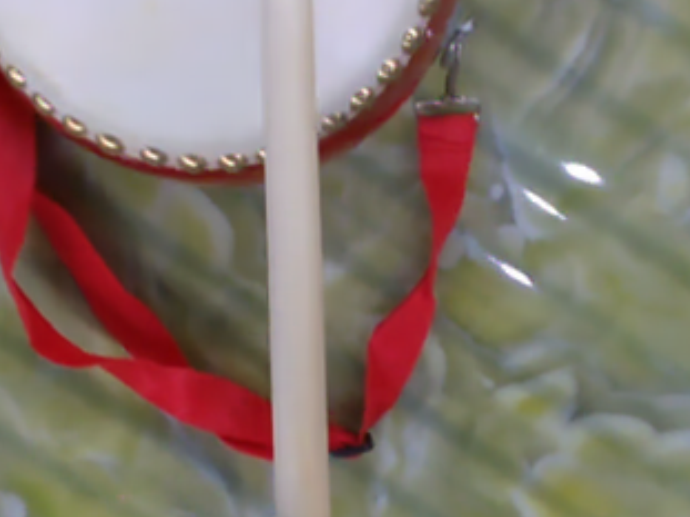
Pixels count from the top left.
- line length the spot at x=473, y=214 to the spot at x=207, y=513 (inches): 7.3
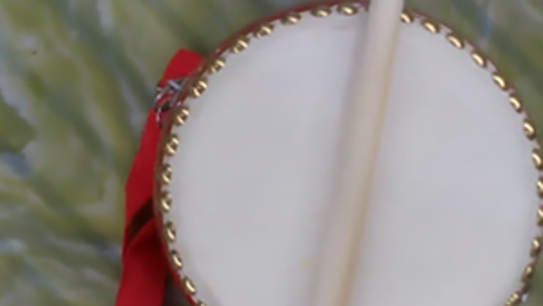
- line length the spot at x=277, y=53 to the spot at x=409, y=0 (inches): 5.3
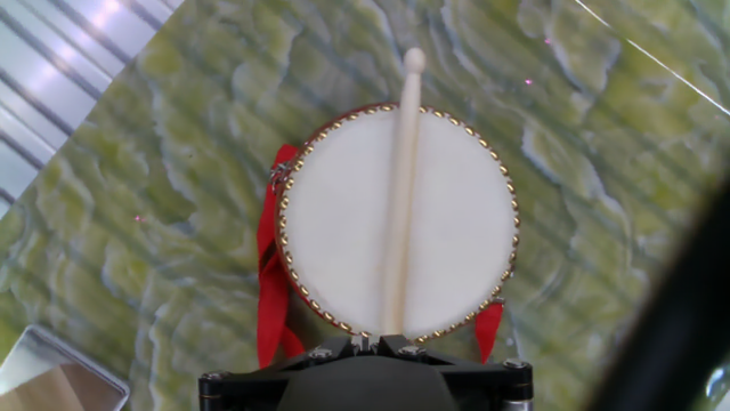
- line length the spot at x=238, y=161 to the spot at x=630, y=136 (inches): 13.6
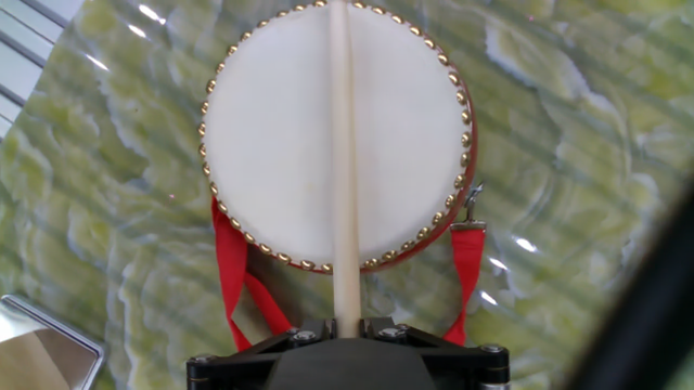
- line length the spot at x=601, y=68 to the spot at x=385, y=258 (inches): 9.3
